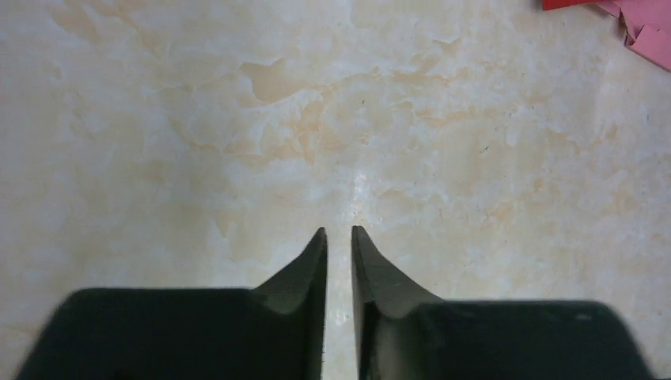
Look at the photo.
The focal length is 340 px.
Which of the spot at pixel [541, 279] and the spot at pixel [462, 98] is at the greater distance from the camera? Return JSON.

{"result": "spot at pixel [541, 279]"}

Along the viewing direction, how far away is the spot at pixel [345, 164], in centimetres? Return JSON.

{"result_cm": 25.6}

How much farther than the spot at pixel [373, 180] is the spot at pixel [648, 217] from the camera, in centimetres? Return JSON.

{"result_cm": 11.9}

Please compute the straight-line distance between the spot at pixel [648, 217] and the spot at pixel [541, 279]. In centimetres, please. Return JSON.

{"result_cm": 16.8}

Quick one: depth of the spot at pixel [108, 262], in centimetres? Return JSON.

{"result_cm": 21.1}

